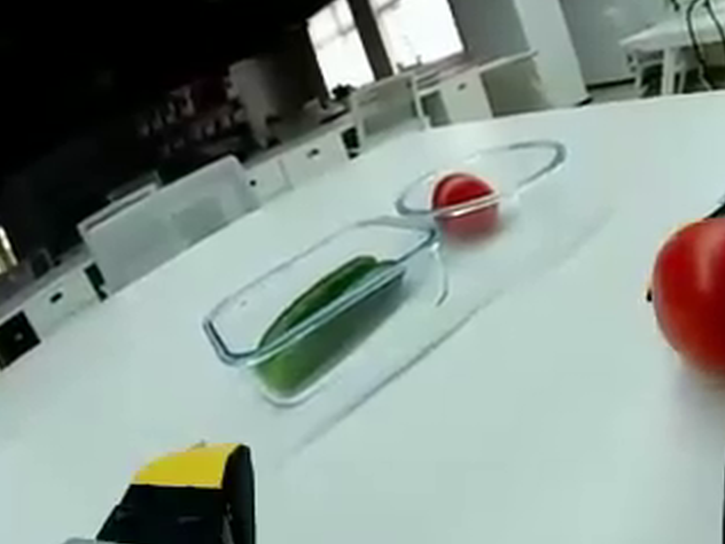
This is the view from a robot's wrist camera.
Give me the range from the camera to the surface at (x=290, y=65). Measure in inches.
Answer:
168.8 inches
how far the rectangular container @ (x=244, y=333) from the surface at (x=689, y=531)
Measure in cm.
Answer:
33.9 centimetres
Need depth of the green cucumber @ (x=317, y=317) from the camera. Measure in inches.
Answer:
12.4 inches
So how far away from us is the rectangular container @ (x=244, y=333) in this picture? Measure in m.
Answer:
0.394 metres
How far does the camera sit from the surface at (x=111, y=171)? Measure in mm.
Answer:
3482 millimetres
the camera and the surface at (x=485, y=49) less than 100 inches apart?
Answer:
Nope
